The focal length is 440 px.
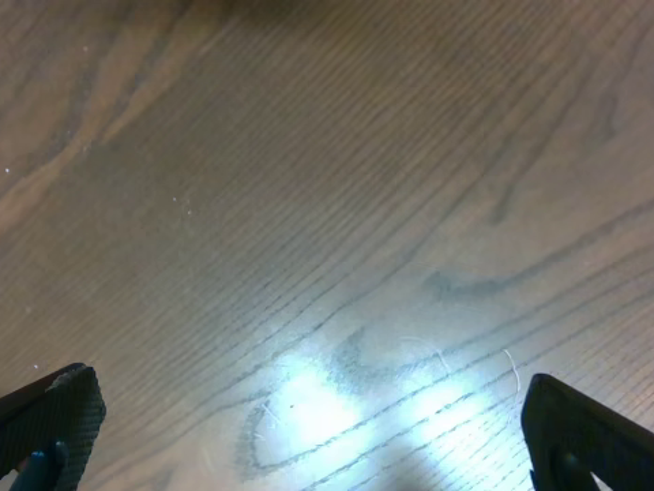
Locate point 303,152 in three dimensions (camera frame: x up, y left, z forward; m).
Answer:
(0.053, 0.014, 0.252)

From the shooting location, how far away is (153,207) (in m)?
0.256

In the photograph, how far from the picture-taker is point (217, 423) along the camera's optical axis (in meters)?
0.285

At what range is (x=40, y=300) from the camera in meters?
0.266

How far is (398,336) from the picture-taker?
10.87 inches

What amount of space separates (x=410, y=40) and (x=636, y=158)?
0.145 metres

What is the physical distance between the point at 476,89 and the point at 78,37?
22.2 centimetres

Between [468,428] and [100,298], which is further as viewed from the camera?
[468,428]

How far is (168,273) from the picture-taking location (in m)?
0.264

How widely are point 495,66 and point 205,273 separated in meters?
0.203

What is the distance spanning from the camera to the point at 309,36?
0.240 meters

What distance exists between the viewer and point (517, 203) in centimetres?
26.1

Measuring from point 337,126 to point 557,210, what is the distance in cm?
13.7

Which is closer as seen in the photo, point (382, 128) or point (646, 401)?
point (382, 128)

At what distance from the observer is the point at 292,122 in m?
0.249

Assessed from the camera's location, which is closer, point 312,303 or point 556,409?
point 556,409

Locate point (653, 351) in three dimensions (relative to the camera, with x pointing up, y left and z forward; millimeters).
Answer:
(-65, -202, 282)

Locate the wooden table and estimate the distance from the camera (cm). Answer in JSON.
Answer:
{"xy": [281, 205], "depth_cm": 25.8}
